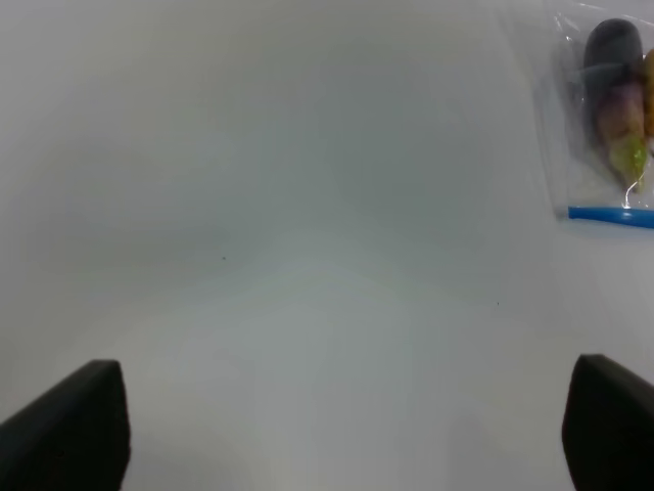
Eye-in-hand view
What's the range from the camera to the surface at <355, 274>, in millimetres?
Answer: approx. 408 mm
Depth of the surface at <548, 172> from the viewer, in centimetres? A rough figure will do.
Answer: approx. 48 cm
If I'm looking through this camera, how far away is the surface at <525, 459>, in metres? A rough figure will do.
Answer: approx. 0.35 m
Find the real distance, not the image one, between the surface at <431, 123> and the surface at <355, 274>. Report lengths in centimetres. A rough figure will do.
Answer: approx. 16 cm
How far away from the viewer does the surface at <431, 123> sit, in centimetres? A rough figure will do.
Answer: approx. 49 cm
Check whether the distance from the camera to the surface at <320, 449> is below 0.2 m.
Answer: no
